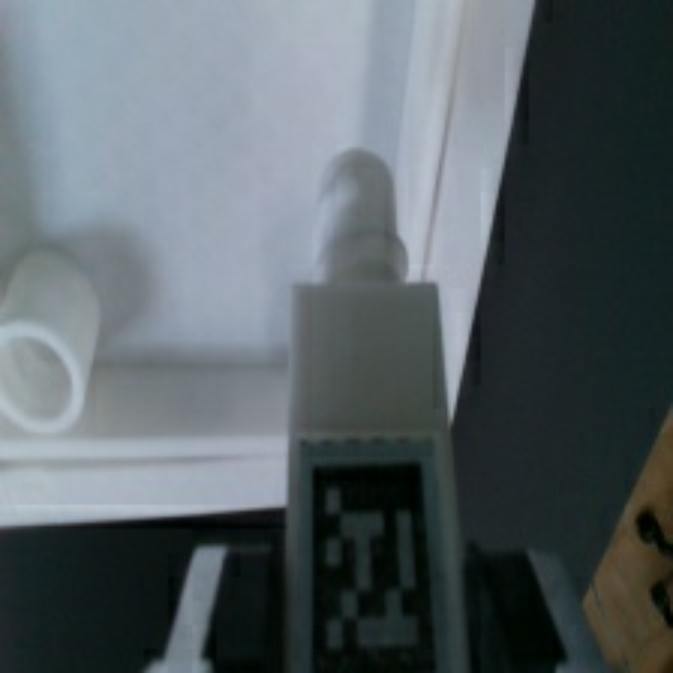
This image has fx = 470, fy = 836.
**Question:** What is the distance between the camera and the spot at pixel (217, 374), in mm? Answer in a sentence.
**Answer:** The spot at pixel (217, 374) sits about 214 millimeters away.

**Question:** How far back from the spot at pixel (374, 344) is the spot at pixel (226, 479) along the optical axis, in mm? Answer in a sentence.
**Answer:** I'd say 121 millimeters.

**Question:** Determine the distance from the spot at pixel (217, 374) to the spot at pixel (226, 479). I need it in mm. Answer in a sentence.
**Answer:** The distance is about 27 millimeters.

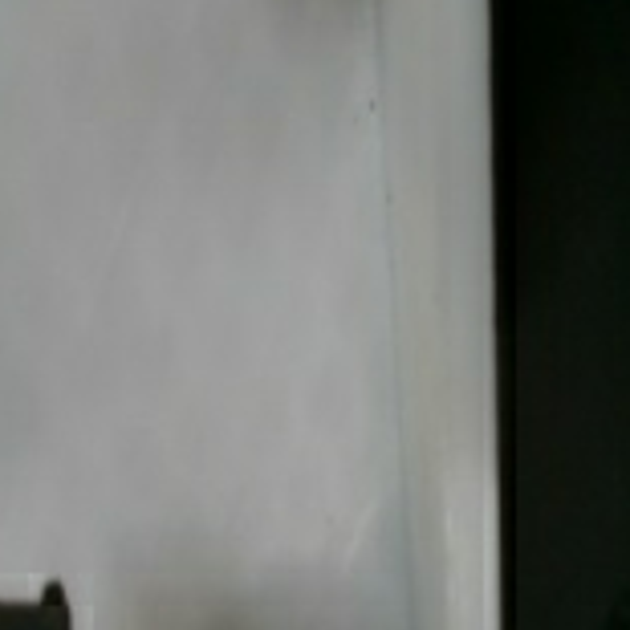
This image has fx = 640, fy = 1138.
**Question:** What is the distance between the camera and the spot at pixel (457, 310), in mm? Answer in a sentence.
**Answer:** The spot at pixel (457, 310) sits about 103 millimeters away.

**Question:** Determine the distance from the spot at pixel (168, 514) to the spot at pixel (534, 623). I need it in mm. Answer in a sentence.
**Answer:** The distance is about 68 millimeters.

